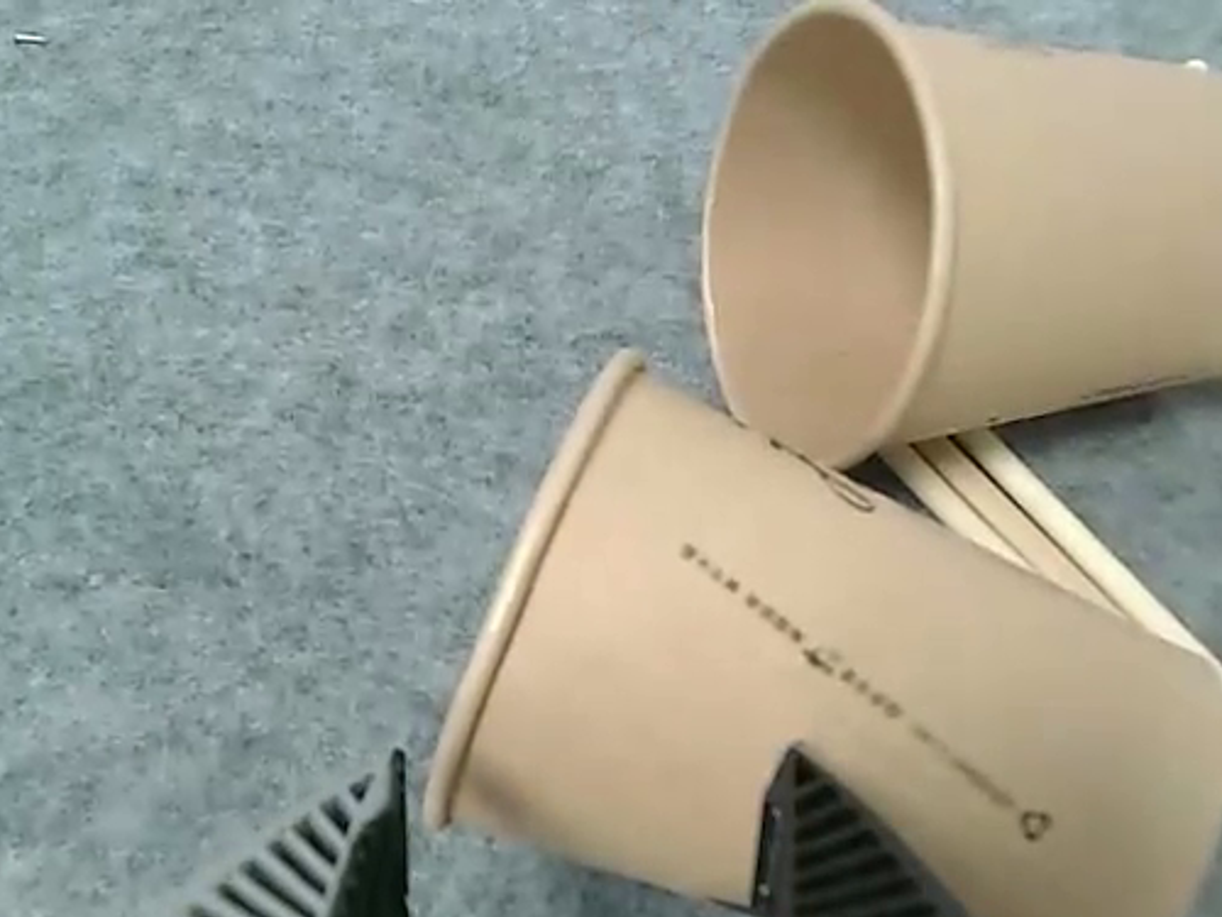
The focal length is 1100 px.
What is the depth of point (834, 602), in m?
0.128
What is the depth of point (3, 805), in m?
0.183
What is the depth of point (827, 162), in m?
0.197
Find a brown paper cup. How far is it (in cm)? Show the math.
Pixel: (717, 605)
Endpoints: (505, 579), (1207, 863)
Apparent size = sqrt((1207 - 505)^2 + (863 - 579)^2) = 757 px
True size ≈ 8.7 cm
Distance from the camera = focal length * true size / apparent size = 1100 * 8.7 / 757 = 12.6 cm
